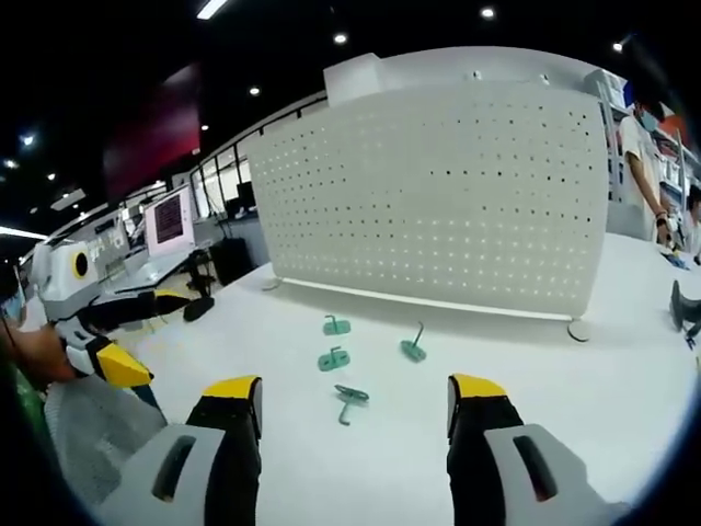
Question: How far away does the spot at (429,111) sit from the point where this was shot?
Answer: ~0.264 meters.

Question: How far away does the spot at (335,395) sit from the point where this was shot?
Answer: ~0.258 meters.

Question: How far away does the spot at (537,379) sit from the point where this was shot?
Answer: ~0.201 meters.

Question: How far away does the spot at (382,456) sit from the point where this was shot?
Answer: ~0.174 meters.

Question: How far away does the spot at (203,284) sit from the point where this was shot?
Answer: ~0.843 meters.

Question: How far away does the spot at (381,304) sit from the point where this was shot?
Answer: ~0.435 meters.

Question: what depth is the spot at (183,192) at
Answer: ~0.633 meters.

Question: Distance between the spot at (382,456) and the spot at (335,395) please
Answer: ~0.103 meters.

